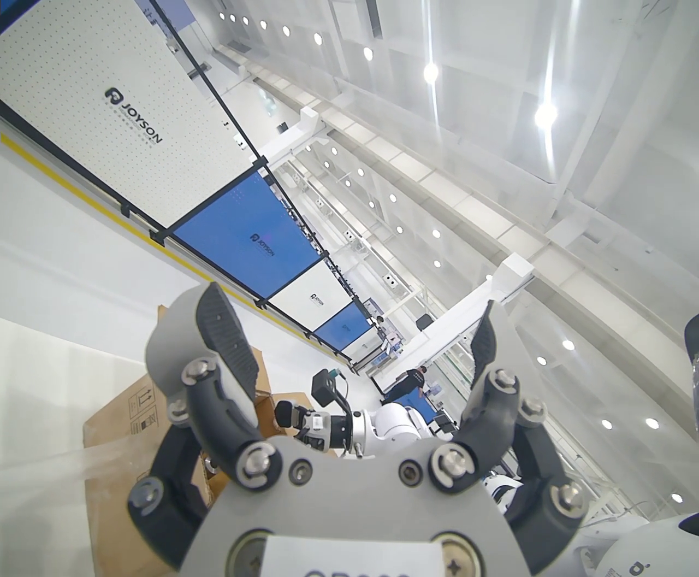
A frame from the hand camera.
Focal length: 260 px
### The spot at pixel <578, 448> is how far from the camera in m? Reply in plain English.
I'd estimate 8.50 m.

### How far is the spot at pixel <387, 93> to the spot at pixel <404, 93> in m? Reply in plain English.
It comes to 0.88 m.

### What's the camera's distance to the spot at pixel <404, 93> in m? Reply in plain English.
Maybe 9.07 m.

### Going by depth from the camera, is the spot at pixel <355, 68> the nearer one relative to the spot at pixel <615, 328>? (yes/no)
no

### I'd like to know the distance between the spot at pixel <255, 270> and the spot at pixel <578, 448>. Use m. Reply in plain English.
Around 11.97 m.

### When you look at this photo, can you tell me which of the two, the spot at pixel <255, 270> or the spot at pixel <471, 227>, is positioned farther away from the camera that took it? Reply in plain English.
The spot at pixel <471, 227>.

### Let me check the distance from the spot at pixel <615, 328> to the spot at pixel <355, 68>. Use m. Reply in plain English.
Just about 12.19 m.

### How far does the camera sit from the spot at pixel <387, 93> in m? Reply in plain English.
It's roughly 9.61 m from the lens.

